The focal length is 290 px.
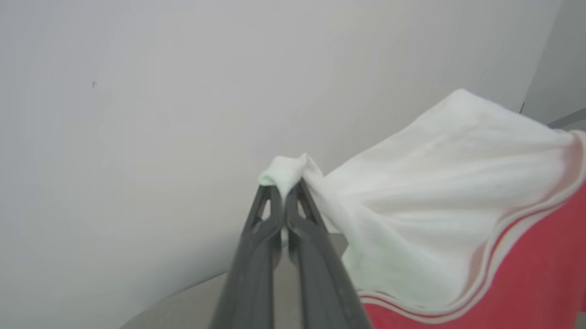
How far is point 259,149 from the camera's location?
0.472 meters

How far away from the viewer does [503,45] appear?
0.512 meters

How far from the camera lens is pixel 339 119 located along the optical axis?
489 mm

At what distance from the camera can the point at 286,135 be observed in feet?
1.551

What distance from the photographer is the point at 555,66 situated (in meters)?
0.588

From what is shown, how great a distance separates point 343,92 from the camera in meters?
0.458

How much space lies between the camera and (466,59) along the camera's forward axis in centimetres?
49.9

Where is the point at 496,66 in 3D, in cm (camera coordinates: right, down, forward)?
(38.1, -18.2, 52.4)

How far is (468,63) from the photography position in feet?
1.652

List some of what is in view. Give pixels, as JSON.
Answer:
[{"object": "pale wall", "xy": [144, 81]}]
